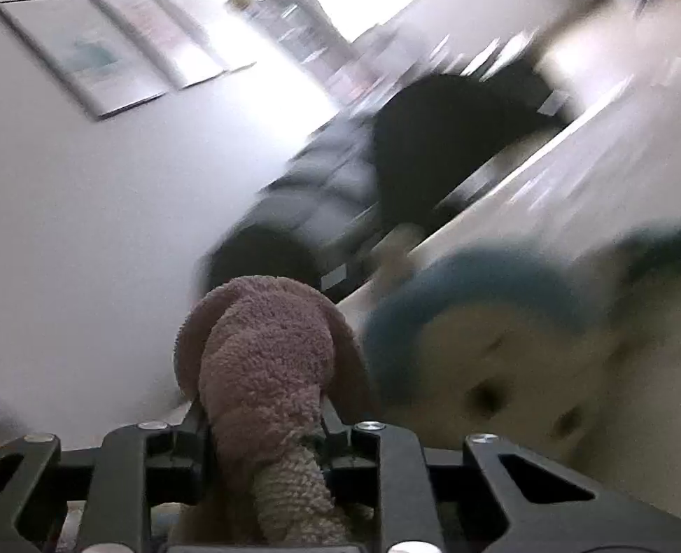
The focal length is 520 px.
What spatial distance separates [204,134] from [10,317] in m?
1.397

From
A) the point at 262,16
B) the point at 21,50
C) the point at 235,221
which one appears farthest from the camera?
the point at 262,16

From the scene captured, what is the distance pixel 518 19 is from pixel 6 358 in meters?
4.644

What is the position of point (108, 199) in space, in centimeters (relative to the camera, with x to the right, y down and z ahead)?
(-71.5, -24.2, 151.0)

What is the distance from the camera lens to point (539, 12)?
4.054 m

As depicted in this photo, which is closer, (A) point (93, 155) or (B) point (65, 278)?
(B) point (65, 278)

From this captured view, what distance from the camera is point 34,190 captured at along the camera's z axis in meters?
1.286

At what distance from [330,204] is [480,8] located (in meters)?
3.206

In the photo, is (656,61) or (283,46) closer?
(656,61)

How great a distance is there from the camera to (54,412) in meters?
1.010

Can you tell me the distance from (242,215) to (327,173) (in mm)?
518

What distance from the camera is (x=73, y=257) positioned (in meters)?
1.285

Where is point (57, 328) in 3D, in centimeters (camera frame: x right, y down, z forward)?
(-67.6, 12.6, 113.0)

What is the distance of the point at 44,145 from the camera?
1399 mm

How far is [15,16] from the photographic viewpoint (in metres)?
1.589

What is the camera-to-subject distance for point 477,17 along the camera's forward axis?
4194 mm

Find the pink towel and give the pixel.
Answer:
(269, 364)

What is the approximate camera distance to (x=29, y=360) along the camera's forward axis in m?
1.023
